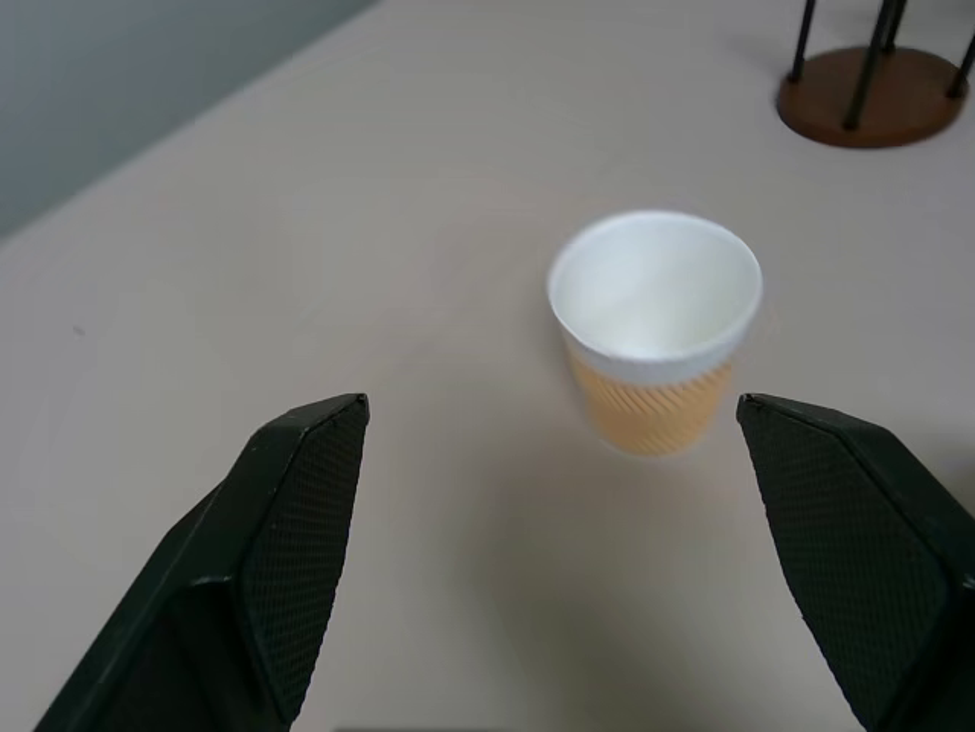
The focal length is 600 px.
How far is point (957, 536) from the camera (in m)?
0.06
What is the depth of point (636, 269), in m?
0.24
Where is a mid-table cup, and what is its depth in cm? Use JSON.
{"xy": [655, 328], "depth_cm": 23.8}
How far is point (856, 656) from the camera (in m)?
0.07
